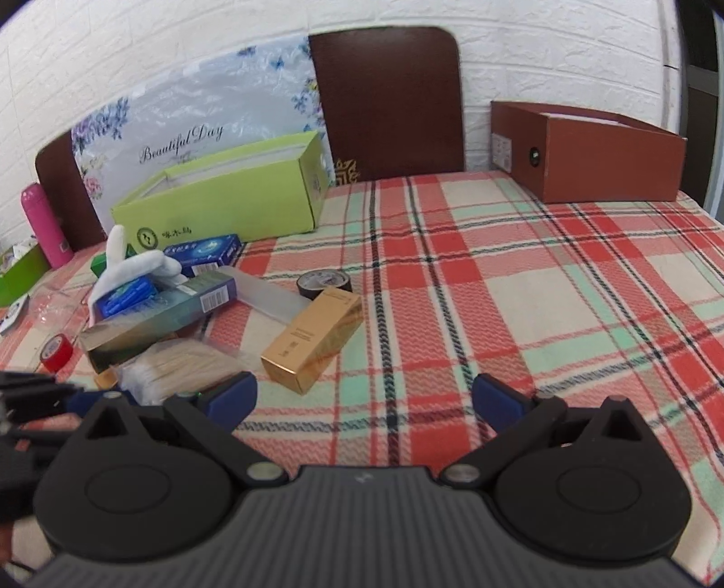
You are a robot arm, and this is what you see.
Question: Could you tell me the width of the tan box seen at 302,352 in cm? Answer in JSON.
Answer: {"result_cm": 3.8}

Question: Tell me the distance from the camera to the green box seen at 265,188. Answer in cm. Answer in JSON.
Answer: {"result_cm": 34.2}

Question: Pick the farther one: the brown cardboard box seen at 569,154 or the tan box seen at 302,352. Answer in JSON.
Answer: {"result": "brown cardboard box"}

